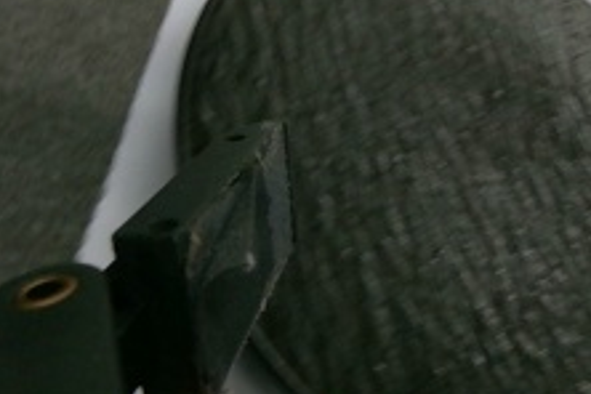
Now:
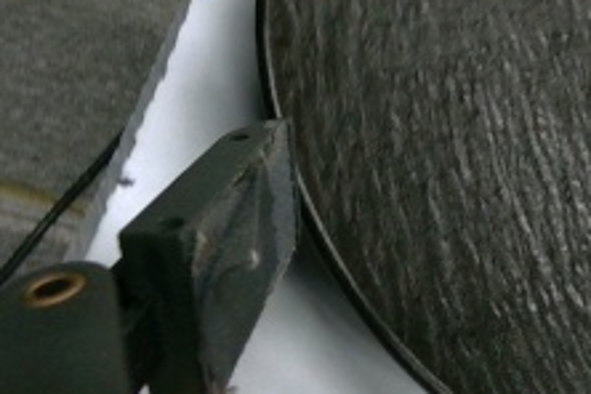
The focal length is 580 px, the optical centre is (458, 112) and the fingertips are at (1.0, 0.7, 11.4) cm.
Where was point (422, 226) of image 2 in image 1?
[355, 298]
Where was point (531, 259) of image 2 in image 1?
[475, 313]
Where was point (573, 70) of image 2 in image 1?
[510, 123]
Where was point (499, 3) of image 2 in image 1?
[427, 73]
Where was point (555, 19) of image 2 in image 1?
[487, 77]
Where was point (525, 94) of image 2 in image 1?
[461, 154]
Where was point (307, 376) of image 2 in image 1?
out of view
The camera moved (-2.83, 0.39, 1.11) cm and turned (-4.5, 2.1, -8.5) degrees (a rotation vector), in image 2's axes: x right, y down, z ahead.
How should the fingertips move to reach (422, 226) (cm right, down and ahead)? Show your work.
In image 1: (355, 298)
Lens distortion: small
Without the rotation = (355, 298) rotated by (4.5, -2.1, 8.5) degrees = (313, 232)
Parallax in x = 313 − 422 = -109 px
Pixels from centre = 313 − 458 = -145 px
Depth = (focal length × move right − pixels from centre × move ahead) ÷ parallax = (580 × (-2.83) − (-145) × 1.11) ÷ (-109) = (-1641.4 − (-160.95)) ÷ (-109) = -1480.45 ÷ (-109) = 13.6 cm
Right of the camera = (x − centre x) × depth ÷ focal length = (422 − 458) × 13.6 ÷ 580 = -0.8 cm
Down from the camera = (y − centre y) × depth ÷ focal length = (226 − 112) × 13.6 ÷ 580 = 2.7 cm
Offset = (right, down, depth) − fingertips = (-0.8, 2.7, 13.6) − (1.0, 0.7, 11.4) = (-1.8, 2.0, 2.2) cm
Is that point where the fingertips would close? no
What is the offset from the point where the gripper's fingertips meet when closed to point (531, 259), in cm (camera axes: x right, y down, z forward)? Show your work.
In image 1: (475, 313)
Lens distortion: small
Without the rotation = (475, 313) rotated by (4.5, -2.1, 8.5) degrees = (428, 262)
Parallax in x = 428 − 531 = -103 px
Pixels from centre = 428 − 458 = -30 px
Depth = (focal length × move right − pixels from centre × move ahead) ÷ parallax = (580 × (-2.83) − (-30) × 1.11) ÷ (-103) = (-1641.4 − (-33.3)) ÷ (-103) = -1608.1 ÷ (-103) = 15.6 cm
Right of the camera = (x − centre x) × depth ÷ focal length = (531 − 458) × 15.6 ÷ 580 = 2.0 cm
Down from the camera = (y − centre y) × depth ÷ focal length = (259 − 112) × 15.6 ÷ 580 = 4.0 cm
Offset = (right, down, depth) − fingertips = (2.0, 4.0, 15.6) − (1.0, 0.7, 11.4) = (1.0, 3.3, 4.2) cm
Is that point where the fingertips would close? no
